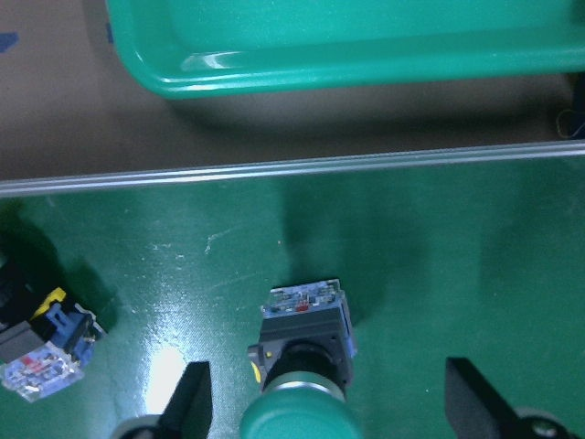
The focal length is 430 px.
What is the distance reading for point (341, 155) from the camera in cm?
24.0

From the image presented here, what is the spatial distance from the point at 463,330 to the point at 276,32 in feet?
0.56

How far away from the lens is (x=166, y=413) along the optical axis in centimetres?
11.5

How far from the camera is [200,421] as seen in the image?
0.479ft

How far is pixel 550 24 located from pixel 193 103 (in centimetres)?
18.5

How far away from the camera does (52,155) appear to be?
252 millimetres

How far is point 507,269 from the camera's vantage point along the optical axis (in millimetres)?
183

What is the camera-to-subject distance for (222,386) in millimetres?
214

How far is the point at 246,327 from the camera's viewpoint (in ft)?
0.66

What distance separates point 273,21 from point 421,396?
0.20m

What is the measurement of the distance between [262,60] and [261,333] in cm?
12.9

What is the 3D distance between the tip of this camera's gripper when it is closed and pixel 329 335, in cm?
1.4

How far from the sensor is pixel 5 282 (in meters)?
0.19

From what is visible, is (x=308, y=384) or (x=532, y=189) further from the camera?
(x=532, y=189)

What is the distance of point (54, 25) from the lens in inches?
8.94

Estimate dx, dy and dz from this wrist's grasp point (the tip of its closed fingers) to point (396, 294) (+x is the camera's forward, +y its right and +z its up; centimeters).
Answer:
(3.1, 3.4, 2.4)

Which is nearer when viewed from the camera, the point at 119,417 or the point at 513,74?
the point at 513,74

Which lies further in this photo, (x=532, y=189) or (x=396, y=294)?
(x=396, y=294)

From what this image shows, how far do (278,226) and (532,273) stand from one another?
0.11 m

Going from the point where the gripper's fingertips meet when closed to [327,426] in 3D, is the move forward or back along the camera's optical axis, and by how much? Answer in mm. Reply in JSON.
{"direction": "back", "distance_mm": 22}

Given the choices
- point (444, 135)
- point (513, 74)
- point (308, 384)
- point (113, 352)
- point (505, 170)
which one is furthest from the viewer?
point (444, 135)

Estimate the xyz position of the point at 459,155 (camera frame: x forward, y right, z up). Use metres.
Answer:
(0.175, 0.068, 0.027)

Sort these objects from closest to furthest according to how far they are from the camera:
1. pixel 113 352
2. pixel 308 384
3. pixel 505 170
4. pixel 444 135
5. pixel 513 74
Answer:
pixel 308 384
pixel 505 170
pixel 513 74
pixel 113 352
pixel 444 135

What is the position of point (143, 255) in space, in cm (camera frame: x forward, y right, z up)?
(19.3, -6.8, -1.6)

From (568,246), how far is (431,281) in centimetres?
5.7

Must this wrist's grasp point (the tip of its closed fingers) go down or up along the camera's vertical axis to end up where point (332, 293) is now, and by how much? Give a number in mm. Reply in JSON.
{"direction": "up", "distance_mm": 25}

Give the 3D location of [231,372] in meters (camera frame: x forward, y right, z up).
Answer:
(0.211, -0.031, -0.076)
